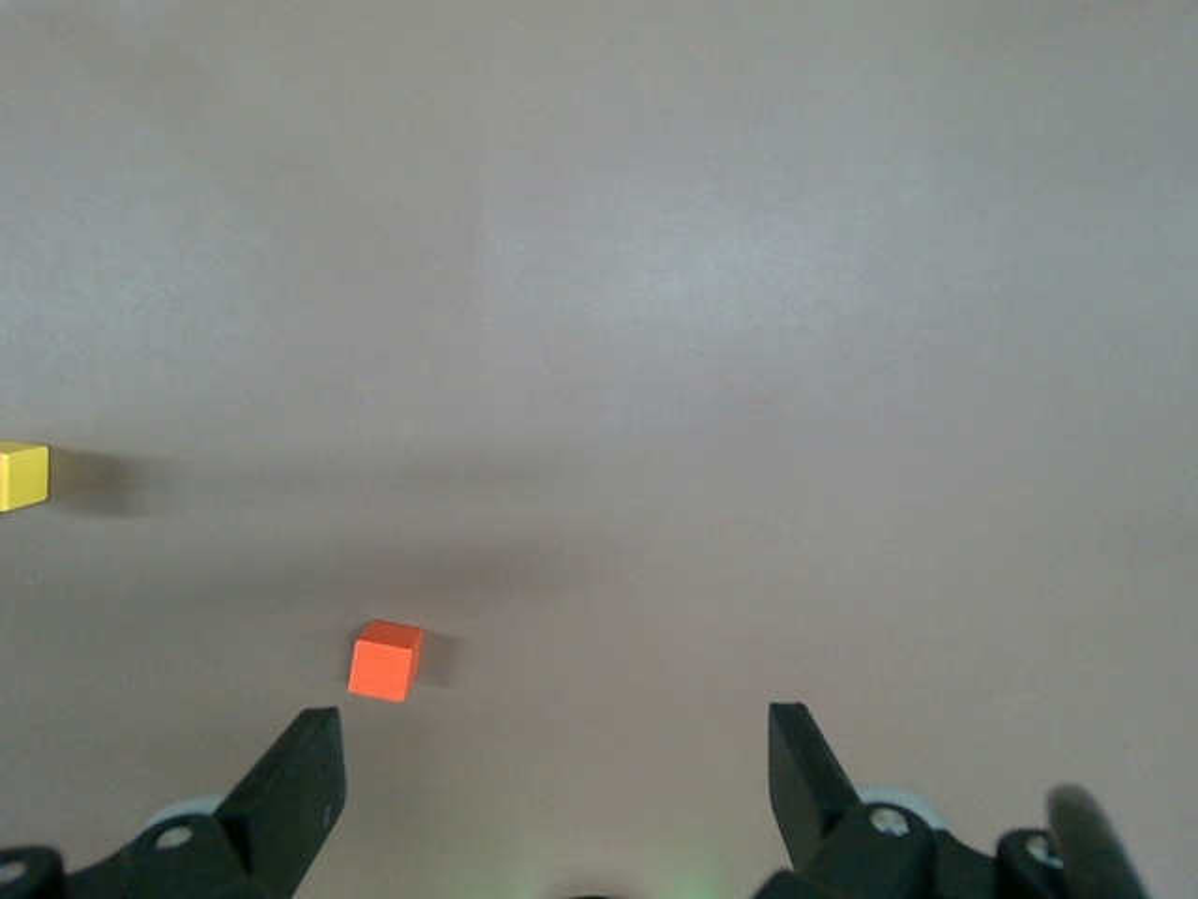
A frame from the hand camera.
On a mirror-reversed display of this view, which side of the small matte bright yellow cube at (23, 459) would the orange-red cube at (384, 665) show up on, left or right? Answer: Left
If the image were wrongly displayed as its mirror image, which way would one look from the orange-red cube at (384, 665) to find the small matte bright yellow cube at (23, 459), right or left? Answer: Right
